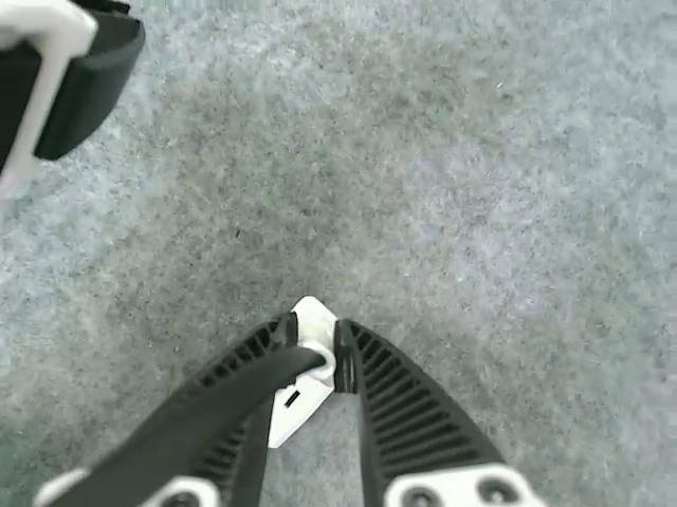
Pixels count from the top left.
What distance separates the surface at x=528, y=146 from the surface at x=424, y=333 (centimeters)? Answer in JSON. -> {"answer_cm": 9.0}
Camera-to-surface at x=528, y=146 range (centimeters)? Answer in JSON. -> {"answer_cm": 20.3}
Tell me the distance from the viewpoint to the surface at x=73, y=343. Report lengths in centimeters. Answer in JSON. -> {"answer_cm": 18.2}
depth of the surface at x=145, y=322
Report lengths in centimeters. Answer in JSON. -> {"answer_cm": 18.7}
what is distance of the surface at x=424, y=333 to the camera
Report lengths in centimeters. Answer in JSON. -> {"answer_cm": 19.6}
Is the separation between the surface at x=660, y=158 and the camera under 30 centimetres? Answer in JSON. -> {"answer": true}
